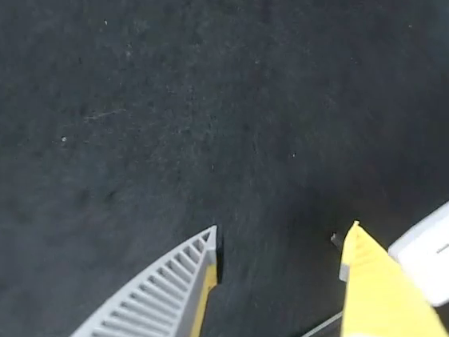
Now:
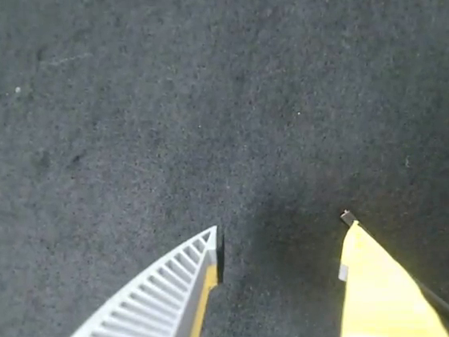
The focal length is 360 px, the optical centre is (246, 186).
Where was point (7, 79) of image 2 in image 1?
[56, 131]
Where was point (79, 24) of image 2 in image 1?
[115, 86]
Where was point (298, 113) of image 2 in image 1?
[293, 155]
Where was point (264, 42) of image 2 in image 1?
[264, 97]
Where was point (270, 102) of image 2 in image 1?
[270, 145]
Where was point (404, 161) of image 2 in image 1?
[382, 191]
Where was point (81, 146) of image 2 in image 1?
[116, 183]
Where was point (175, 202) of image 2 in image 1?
[193, 228]
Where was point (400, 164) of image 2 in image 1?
[379, 194]
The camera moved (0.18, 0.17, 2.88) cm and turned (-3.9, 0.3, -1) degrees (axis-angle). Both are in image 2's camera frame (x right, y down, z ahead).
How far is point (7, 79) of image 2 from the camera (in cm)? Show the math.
In image 1: (56, 131)
Lens distortion: small
With the camera's turn undone = (56, 131) rotated by (3.9, -0.3, 1) degrees = (52, 102)
Shift in x = 52 - 7 = 45 px
Pixels from centre = 52 - 246 = -194 px
Depth = (focal length × move right - pixels from centre × move ahead) / shift = (360 × 0.18 - (-194) × 2.88) / 45 = (64.8 - (-558.72)) / 45 = 623.52 / 45 = 13.9 cm
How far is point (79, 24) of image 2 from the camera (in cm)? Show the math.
In image 1: (115, 86)
Lens distortion: small
With the camera's turn undone = (115, 86) rotated by (3.9, -0.3, 1) degrees = (112, 56)
Shift in x = 112 - 79 = 33 px
Pixels from centre = 112 - 246 = -134 px
Depth = (focal length × move right - pixels from centre × move ahead) / shift = (360 × 0.18 - (-134) × 2.88) / 33 = (64.8 - (-385.92)) / 33 = 450.72 / 33 = 13.7 cm
